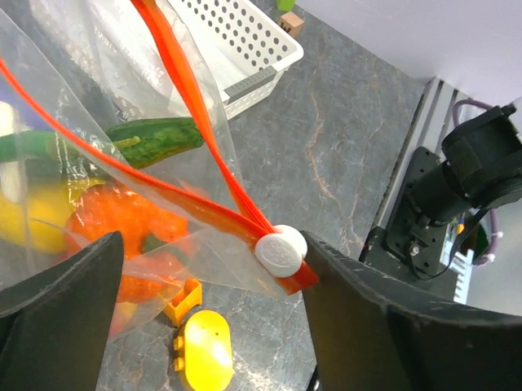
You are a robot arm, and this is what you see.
Horizontally, the white slider located at [281, 246] is offset from the gripper to the right.
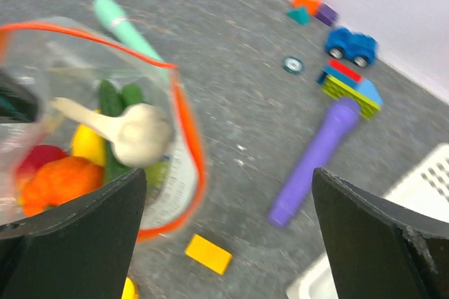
Horizontally, the orange pumpkin located at [68, 176] is offset from the gripper to the left.
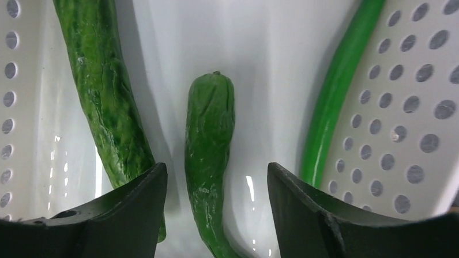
Horizontally, the cucumber located at [87, 16] is offset from the gripper to the left.
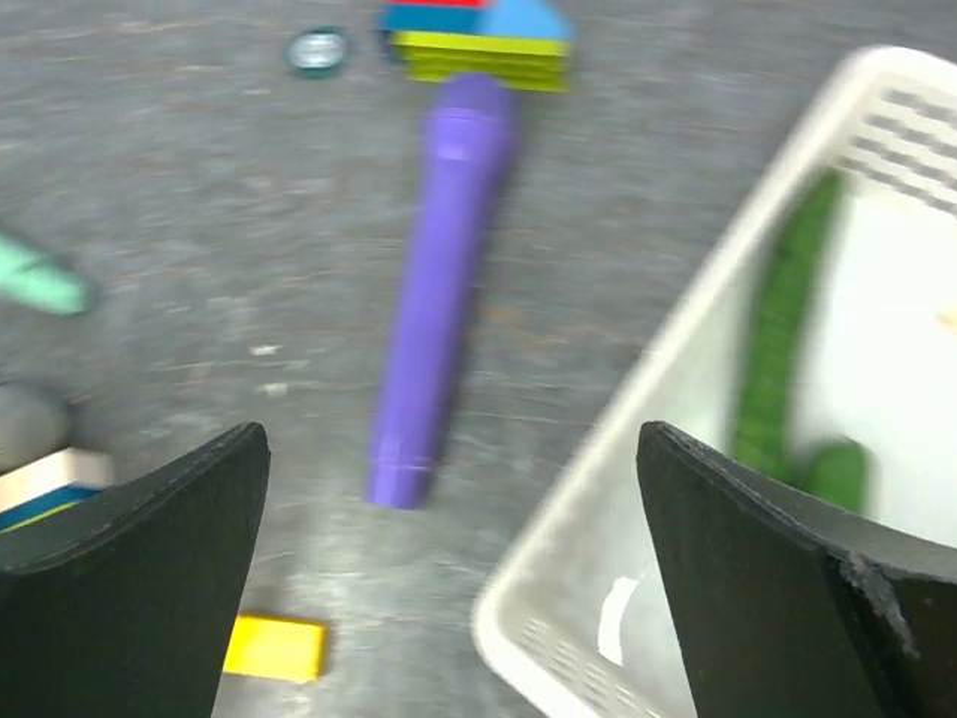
Horizontally, the cucumber located at [833, 482] is offset from the gripper to the right.
